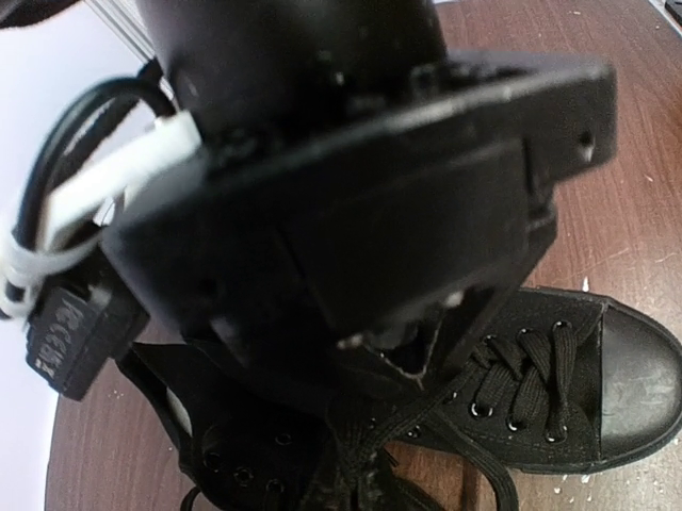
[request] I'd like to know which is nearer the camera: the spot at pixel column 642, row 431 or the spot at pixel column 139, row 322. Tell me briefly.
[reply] The spot at pixel column 139, row 322, by the look of it.
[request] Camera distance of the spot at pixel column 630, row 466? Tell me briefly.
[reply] Looks like 12.3 cm.
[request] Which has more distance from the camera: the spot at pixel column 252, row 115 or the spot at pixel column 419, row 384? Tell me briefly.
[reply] I'd go with the spot at pixel column 419, row 384.
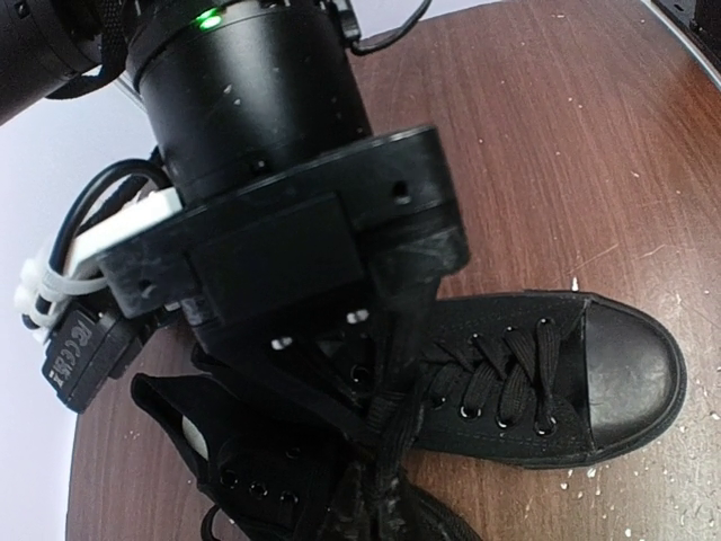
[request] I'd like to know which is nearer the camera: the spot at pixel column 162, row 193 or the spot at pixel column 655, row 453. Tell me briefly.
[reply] The spot at pixel column 162, row 193, by the look of it.
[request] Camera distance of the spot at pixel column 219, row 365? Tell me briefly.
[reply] Looks like 18.8 cm.
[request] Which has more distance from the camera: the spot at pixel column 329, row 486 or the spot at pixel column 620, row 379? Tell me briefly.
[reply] I'd go with the spot at pixel column 329, row 486.
